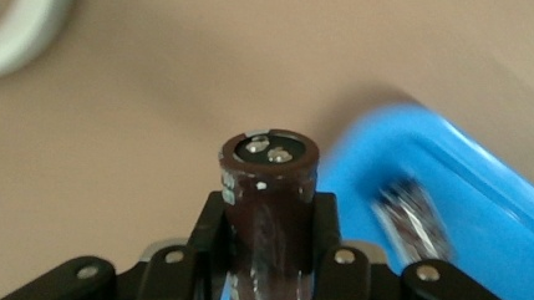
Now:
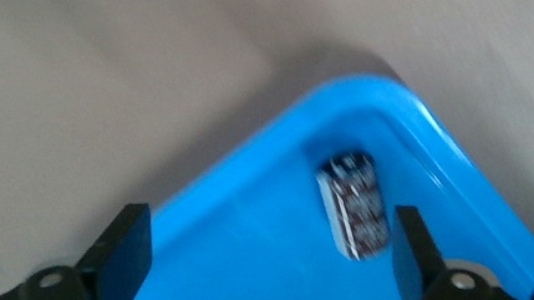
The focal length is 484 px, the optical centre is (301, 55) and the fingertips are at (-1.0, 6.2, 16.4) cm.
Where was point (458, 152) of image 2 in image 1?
[494, 160]
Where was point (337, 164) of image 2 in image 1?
[386, 190]
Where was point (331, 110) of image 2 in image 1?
[370, 144]
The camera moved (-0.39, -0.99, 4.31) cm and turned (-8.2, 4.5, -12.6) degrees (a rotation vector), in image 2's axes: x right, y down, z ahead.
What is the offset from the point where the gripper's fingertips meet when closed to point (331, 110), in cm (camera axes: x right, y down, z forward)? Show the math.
Match in image 1: (370, 144)
Lens distortion: small
Without the rotation = (370, 144) rotated by (8.2, -4.5, 12.6) degrees = (318, 82)
Shift in y = 82 − 110 = -28 px
Pixels from centre = 82 − 55 = 27 px
Depth = (focal length × move down − pixels from centre × move ahead) / shift = (484 × (-0.99) − 27 × 4.31) / (-28) = (-479.16 − 116.37) / (-28) = -595.53 / (-28) = 21.3 cm
Right of the camera = (x − centre x) × depth / focal length = (331 − 301) × 21.3 / 484 = 1.3 cm
Down from the camera = (y − centre y) × depth / focal length = (110 − 55) × 21.3 / 484 = 2.4 cm
Offset = (right, down, depth) − fingertips = (1.3, 2.4, 21.3) − (-1.0, 6.2, 16.4) = (2.3, -3.8, 4.9) cm
Between the fingers? no
